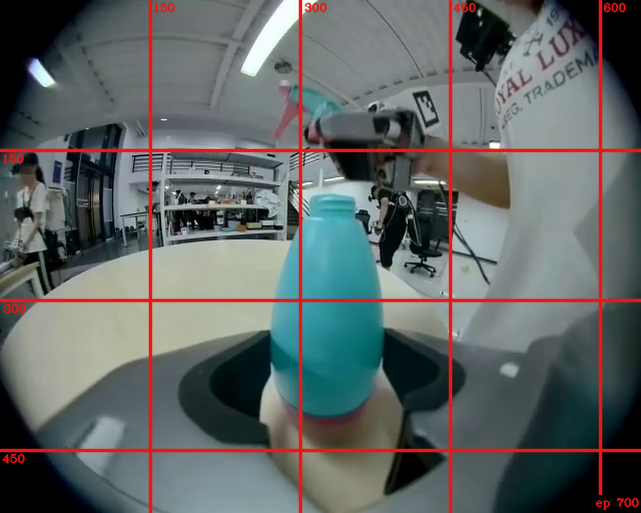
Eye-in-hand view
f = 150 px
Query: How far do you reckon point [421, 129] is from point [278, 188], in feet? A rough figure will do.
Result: 10 feet
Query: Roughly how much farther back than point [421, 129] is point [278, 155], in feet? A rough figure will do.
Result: 9 feet
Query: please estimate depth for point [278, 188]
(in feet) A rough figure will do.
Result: 9 feet
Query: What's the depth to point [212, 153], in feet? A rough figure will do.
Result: 6 feet
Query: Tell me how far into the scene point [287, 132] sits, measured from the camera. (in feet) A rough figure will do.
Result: 9 feet
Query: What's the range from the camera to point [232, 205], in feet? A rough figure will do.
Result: 7 feet
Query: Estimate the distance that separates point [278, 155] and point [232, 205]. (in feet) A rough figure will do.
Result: 5 feet
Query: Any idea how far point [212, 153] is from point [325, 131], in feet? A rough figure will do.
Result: 9 feet
